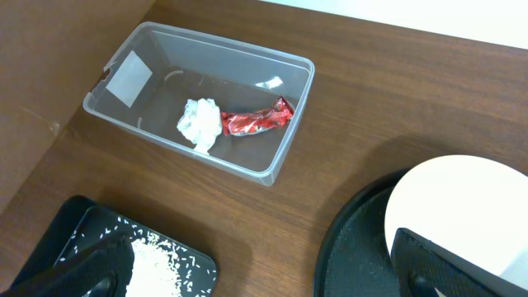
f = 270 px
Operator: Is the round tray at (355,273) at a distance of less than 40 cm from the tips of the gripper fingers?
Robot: yes
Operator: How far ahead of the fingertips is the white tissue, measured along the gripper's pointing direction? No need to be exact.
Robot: 33 cm
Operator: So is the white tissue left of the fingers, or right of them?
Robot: left
